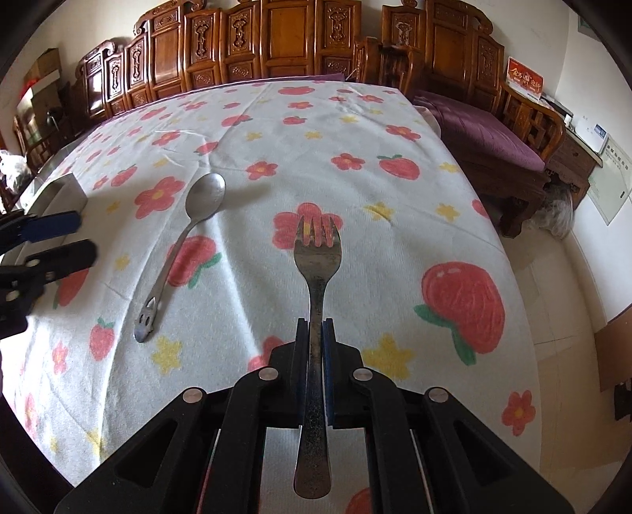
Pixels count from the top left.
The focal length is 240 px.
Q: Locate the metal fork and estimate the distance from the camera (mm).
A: (x=318, y=253), 135 millimetres
